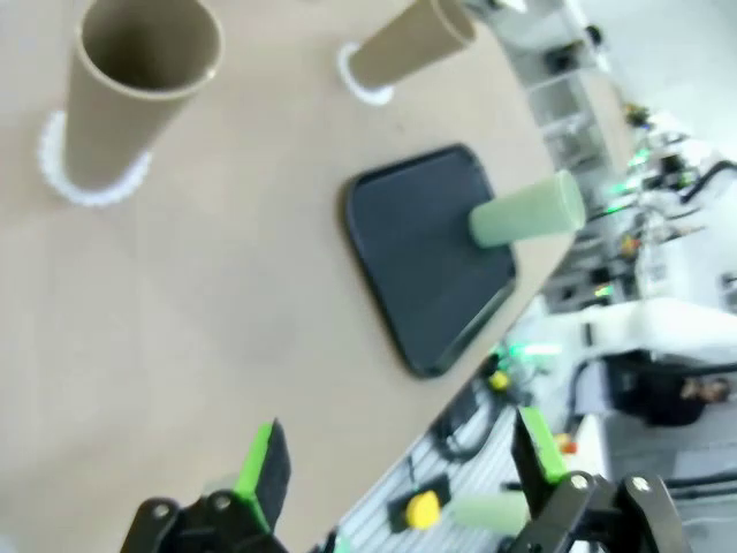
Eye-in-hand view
the point at (153, 319) depth estimate: 30.3 cm.
distance from camera to the table seen at (229, 323): 35.0 cm.
sensor-to-point at (621, 225) distance: 207.9 cm.
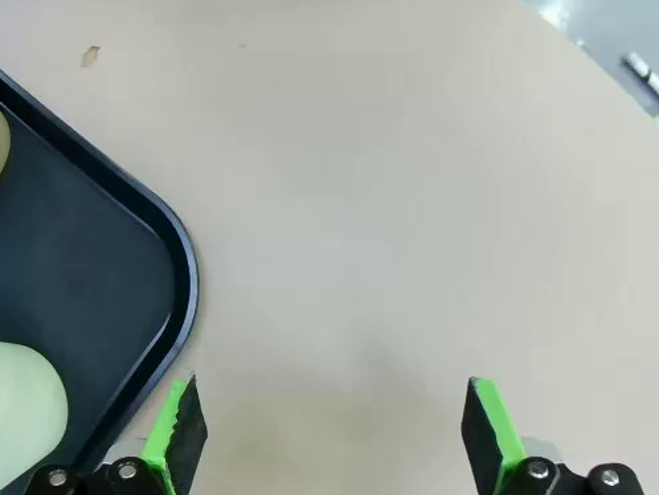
the tray seen at (95, 254) depth estimate: 23.8 cm.
distance from camera to the point at (642, 315): 28.1 cm.
sensor-to-point at (261, 181) distance: 25.9 cm.
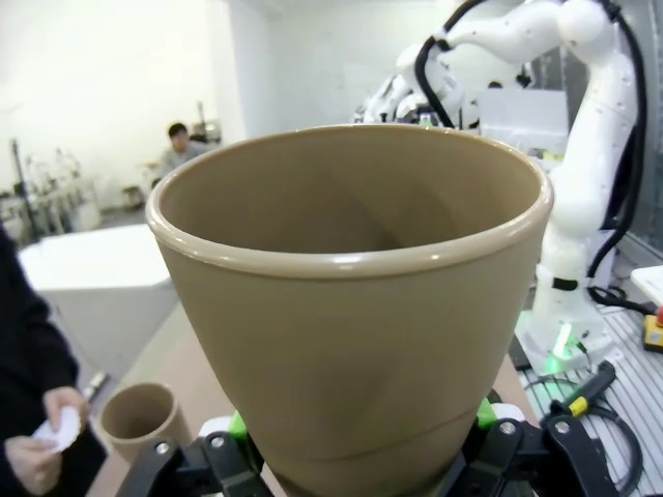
the point at (80, 108) depth estimate: 403.8 cm.
distance from camera to the point at (115, 71): 389.5 cm.
sensor-to-cup seen at (352, 301) distance: 5.1 cm.
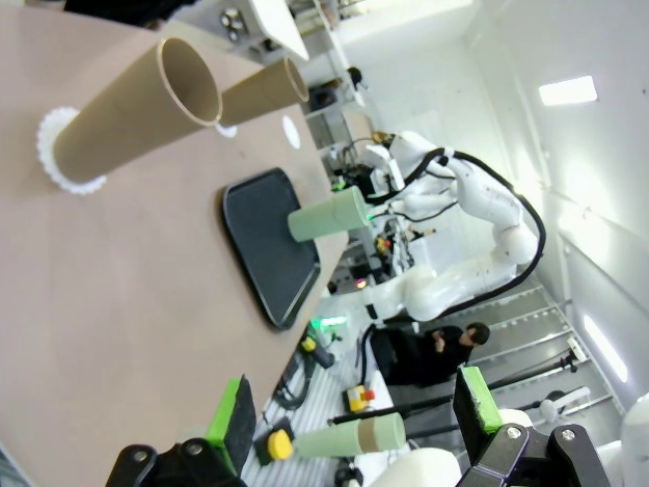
the small white disc seen at (292, 131) depth estimate: 103.8 cm.
distance from camera to the point at (330, 212): 77.2 cm.
sensor-to-point at (337, 203) distance: 76.7 cm.
